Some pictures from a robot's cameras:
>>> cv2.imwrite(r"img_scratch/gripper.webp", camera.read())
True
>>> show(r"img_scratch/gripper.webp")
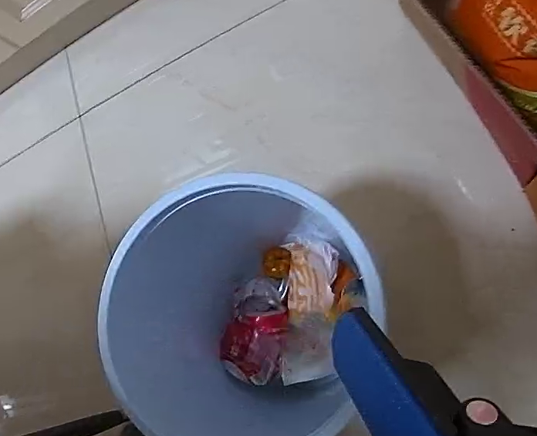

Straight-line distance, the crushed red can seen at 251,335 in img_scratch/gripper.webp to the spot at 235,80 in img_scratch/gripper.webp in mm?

About 384 mm, straight-line.

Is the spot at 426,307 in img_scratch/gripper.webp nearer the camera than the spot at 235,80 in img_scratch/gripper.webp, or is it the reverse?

The closer one is the spot at 426,307 in img_scratch/gripper.webp.

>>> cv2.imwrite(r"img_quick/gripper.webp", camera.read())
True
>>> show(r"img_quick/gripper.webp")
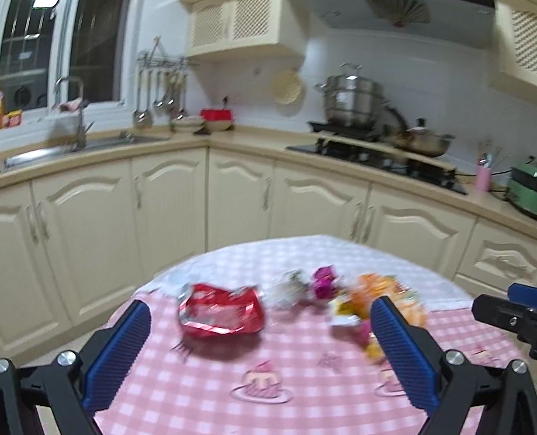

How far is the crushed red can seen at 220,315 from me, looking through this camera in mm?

I'd say 258 mm.

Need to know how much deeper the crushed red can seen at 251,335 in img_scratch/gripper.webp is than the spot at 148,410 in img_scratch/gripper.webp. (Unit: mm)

Estimated 167 mm.

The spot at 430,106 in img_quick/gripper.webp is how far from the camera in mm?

The depth is 1118 mm.

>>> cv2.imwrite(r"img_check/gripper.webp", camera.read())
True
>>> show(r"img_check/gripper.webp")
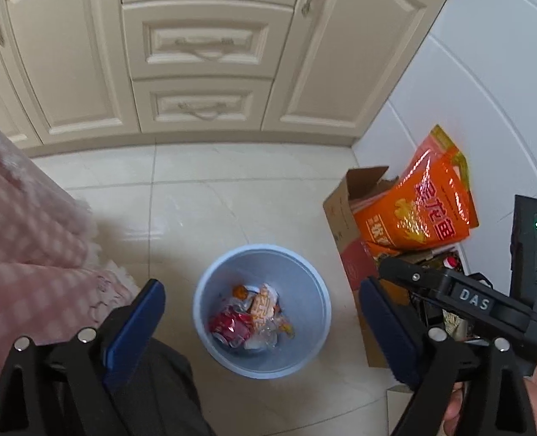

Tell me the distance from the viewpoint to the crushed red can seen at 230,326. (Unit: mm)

Somewhere near 575 mm.

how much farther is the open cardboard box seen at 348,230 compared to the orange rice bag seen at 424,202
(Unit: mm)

Depth difference is 128 mm.

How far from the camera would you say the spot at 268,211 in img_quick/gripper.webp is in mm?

1189 mm.

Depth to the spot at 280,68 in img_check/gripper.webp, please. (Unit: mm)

Somewhere near 630 mm.

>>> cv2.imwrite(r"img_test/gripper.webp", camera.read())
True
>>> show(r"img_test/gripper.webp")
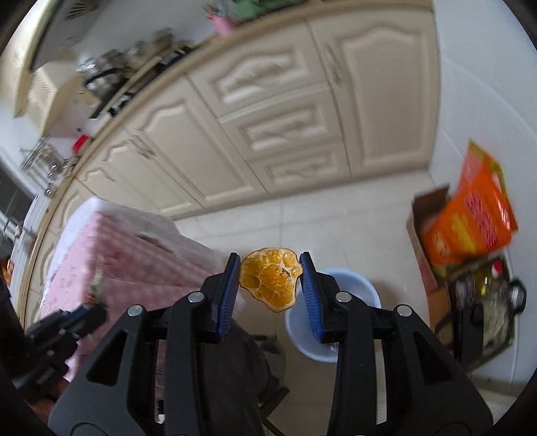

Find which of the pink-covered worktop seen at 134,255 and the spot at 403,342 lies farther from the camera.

The pink-covered worktop seen at 134,255, I'd say.

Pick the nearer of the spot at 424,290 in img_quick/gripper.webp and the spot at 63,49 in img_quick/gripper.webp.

The spot at 424,290 in img_quick/gripper.webp is closest.

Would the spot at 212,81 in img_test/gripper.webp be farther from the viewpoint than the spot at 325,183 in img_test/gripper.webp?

nope

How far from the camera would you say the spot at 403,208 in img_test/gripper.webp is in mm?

About 779 mm.

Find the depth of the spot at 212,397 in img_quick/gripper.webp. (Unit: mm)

Its depth is about 204 mm.

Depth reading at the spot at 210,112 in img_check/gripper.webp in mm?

It's roughly 743 mm from the lens.

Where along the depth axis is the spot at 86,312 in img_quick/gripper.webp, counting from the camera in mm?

Maybe 931 mm.

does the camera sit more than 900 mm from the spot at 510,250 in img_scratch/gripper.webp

nope

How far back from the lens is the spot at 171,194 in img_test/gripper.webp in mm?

That's 1084 mm.

